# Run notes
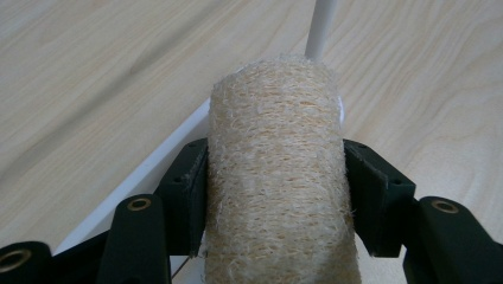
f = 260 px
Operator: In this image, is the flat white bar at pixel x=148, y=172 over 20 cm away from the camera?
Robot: Nope.
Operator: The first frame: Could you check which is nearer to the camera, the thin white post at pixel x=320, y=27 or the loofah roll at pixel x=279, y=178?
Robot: loofah roll
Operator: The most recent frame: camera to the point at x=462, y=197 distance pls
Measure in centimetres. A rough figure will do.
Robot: 13
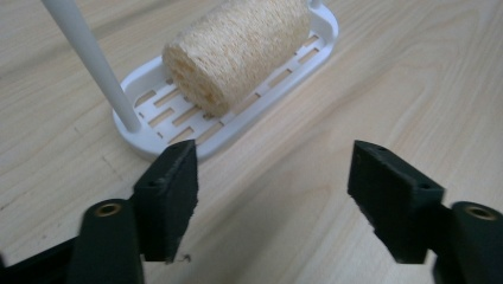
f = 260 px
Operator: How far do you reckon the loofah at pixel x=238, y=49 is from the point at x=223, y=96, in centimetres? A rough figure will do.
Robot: 2
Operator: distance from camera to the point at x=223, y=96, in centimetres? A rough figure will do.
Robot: 13
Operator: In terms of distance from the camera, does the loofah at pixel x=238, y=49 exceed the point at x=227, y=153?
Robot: Nope.
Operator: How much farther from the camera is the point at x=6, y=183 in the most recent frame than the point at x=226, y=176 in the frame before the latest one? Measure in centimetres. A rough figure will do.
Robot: 6
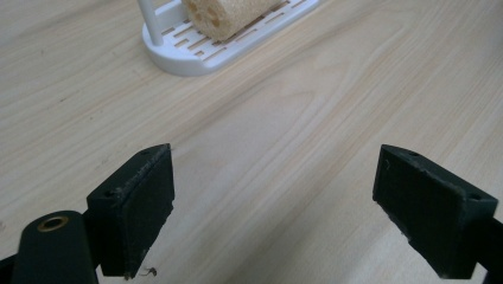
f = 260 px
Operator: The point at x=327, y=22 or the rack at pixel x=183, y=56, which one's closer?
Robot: rack at pixel x=183, y=56
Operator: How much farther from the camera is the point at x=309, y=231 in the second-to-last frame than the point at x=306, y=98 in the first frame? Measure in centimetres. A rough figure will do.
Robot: 7
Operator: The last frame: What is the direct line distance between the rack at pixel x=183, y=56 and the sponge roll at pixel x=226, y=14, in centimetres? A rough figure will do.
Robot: 4
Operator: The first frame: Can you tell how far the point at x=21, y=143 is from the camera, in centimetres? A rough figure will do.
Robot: 14
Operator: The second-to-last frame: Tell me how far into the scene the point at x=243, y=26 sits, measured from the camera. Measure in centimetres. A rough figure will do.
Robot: 12
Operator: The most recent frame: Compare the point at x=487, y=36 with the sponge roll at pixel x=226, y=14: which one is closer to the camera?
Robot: sponge roll at pixel x=226, y=14
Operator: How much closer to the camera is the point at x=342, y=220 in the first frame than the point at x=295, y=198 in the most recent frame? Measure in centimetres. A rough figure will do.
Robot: 8
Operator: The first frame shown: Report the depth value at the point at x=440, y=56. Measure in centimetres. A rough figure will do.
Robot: 16
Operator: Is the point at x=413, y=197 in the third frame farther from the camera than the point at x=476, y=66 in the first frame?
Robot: Nope.
